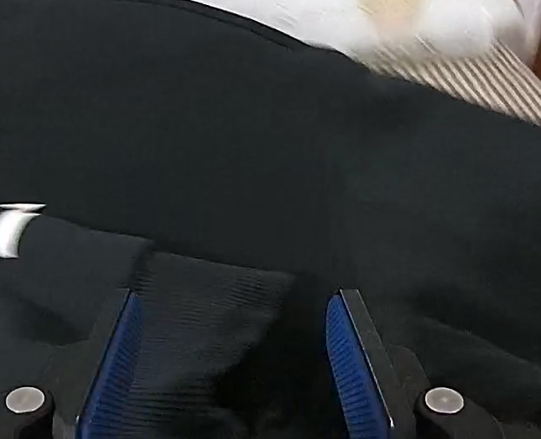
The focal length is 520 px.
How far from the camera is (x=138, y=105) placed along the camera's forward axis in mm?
259

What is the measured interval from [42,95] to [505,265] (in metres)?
0.245

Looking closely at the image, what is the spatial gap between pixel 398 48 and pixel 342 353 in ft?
0.885

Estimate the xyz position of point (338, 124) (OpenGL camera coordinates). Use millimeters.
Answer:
(35, 48, -259)

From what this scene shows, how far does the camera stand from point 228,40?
275 millimetres

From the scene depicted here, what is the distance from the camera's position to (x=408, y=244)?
21.9cm

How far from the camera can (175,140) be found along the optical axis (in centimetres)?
25.3

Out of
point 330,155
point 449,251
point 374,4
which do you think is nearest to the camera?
point 449,251

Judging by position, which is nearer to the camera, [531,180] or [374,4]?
[531,180]

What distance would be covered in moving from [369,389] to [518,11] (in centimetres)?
36.5

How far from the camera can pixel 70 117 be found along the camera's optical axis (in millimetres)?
254

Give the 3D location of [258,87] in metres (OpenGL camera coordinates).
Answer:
(-0.006, 0.069, -0.266)

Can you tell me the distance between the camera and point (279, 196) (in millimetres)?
235

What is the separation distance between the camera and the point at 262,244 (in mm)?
219

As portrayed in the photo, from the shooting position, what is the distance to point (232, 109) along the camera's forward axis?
26.0 centimetres

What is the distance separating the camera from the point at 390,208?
9.16 inches

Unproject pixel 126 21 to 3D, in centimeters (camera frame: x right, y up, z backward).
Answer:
(-8.2, 11.3, -27.4)

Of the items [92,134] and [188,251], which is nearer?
[188,251]

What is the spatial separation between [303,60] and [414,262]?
131 millimetres

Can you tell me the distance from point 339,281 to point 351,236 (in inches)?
0.96

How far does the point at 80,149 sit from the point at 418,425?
22.1 centimetres

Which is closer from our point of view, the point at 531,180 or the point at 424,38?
the point at 531,180

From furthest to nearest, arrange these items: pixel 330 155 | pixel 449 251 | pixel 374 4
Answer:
pixel 374 4 > pixel 330 155 > pixel 449 251
